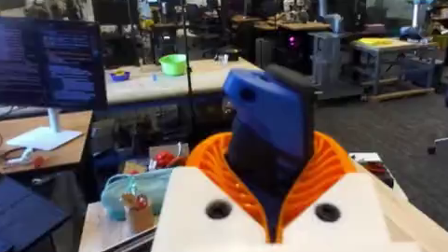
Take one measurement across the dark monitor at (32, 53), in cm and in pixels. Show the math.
True size ≈ 36.1 cm
Edge pixels: (30, 104), (35, 19)
Size in pixels = sqrt((35 - 30)^2 + (104 - 19)^2) = 85 px
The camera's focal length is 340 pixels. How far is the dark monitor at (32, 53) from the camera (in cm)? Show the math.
Distance from the camera = focal length * true size / size in pixels = 340 * 36.1 / 85 = 144.4 cm
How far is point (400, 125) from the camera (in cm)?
353.8
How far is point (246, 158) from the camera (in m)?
0.16
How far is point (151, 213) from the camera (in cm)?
77.7
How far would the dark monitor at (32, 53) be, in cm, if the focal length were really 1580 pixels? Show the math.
Distance from the camera = focal length * true size / size in pixels = 1580 * 36.1 / 85 = 671.0 cm
